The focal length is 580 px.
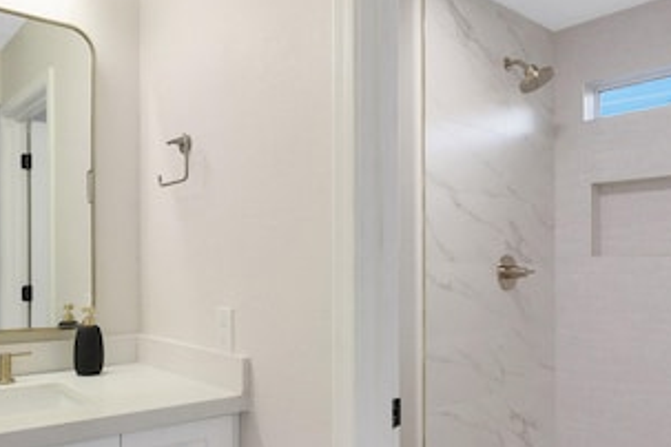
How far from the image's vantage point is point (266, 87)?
1.41 m

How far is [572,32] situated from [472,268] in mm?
1409

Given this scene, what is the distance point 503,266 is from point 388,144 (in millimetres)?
1784

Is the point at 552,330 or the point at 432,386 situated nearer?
the point at 432,386

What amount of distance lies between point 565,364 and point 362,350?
2.34 m

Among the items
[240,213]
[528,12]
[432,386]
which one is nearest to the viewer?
[240,213]

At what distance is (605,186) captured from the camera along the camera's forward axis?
3.15m

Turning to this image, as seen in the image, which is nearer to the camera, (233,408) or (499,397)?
(233,408)

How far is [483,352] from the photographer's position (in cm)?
271

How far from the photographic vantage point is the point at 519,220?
2983 mm

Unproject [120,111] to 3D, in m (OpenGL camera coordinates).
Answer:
(-0.73, 0.37, -1.88)

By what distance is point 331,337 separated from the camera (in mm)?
1208

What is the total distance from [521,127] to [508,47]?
0.38 metres

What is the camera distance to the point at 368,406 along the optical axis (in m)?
1.16

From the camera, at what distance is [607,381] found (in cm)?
303

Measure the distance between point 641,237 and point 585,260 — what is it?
0.25 meters

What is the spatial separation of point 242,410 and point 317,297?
15.6 inches

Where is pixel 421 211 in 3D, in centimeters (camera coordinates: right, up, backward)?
(32, 4, -245)

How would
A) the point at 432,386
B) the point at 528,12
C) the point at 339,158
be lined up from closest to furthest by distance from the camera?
the point at 339,158 → the point at 432,386 → the point at 528,12

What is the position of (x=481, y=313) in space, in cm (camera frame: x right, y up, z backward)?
(62, -42, -272)

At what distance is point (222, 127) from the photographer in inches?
60.6

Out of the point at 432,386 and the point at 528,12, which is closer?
the point at 432,386

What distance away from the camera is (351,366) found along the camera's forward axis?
3.80ft
